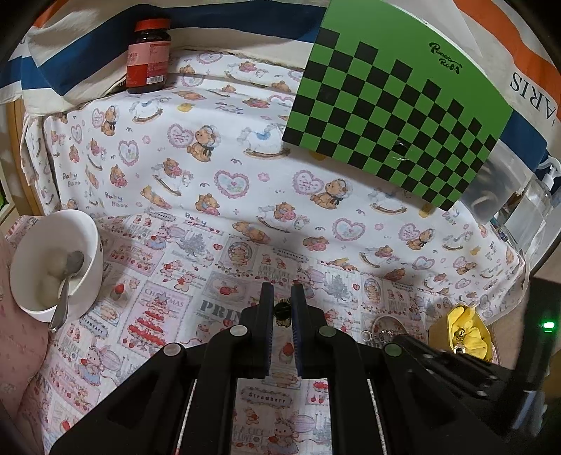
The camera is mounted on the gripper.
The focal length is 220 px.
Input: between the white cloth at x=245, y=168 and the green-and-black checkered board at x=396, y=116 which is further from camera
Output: the white cloth
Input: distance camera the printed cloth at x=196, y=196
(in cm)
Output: 22.3cm
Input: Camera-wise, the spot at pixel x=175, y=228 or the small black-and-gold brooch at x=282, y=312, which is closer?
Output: the small black-and-gold brooch at x=282, y=312
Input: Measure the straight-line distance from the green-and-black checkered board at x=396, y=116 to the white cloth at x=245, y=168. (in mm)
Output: 137mm
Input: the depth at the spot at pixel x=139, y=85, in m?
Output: 0.171m
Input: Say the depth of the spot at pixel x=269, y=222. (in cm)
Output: 23.4cm
